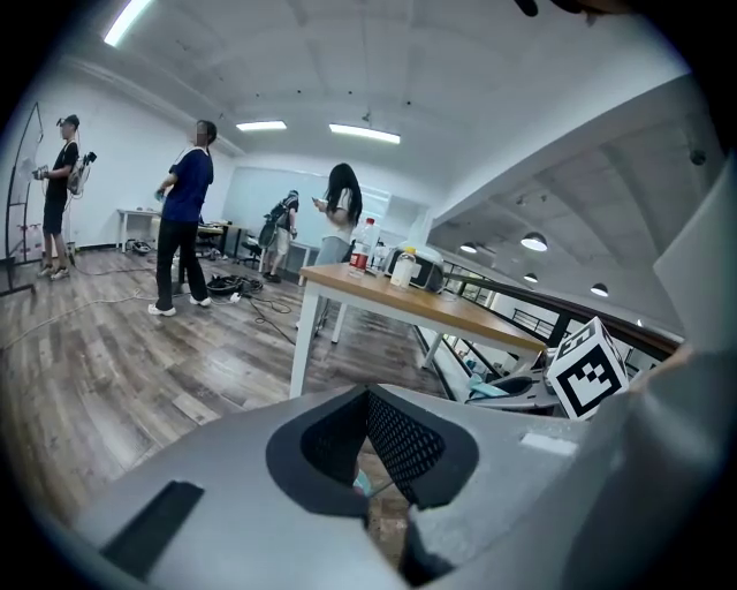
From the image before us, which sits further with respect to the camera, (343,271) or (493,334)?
(343,271)

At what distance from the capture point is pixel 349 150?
10.617ft

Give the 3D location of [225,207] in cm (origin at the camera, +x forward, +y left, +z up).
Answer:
(362.2, 377.6, 240.2)

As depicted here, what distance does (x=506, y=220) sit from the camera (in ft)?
13.101

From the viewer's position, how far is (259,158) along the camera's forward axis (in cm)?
338.0

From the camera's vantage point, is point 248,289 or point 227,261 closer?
point 248,289

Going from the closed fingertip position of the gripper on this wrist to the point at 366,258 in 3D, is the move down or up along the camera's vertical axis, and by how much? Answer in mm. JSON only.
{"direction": "up", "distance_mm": 197}

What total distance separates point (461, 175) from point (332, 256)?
293.3 cm

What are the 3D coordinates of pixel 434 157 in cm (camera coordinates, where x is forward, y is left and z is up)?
(302.7, -148.0, 302.9)

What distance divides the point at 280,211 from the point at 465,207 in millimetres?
3053

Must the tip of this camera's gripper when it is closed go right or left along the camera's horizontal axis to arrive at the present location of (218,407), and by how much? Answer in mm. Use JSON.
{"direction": "left", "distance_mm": 724}

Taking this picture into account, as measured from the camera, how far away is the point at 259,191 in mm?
3548

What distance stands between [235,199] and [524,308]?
1082.0cm

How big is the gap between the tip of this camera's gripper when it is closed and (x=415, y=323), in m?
0.464

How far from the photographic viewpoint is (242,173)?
346.5 centimetres

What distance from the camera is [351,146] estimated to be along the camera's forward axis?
3.198m

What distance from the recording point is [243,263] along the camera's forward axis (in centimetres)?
326.7

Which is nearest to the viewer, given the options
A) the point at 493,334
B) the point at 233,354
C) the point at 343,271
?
the point at 493,334

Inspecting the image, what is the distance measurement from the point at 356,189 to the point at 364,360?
1505 mm

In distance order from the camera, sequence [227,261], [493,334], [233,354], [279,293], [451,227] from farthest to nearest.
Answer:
[451,227]
[227,261]
[279,293]
[233,354]
[493,334]

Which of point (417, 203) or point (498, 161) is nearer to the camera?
point (498, 161)

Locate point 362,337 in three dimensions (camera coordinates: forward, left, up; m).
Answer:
(1.880, 0.043, -0.435)

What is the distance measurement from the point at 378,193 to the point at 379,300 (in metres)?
3.784

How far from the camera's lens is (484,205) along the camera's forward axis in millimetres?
3933

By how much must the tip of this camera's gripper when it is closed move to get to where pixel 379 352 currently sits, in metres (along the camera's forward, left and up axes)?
(1.572, -0.124, -0.489)

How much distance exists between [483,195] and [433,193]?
5.773ft

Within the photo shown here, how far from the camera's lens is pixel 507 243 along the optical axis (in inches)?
197.76
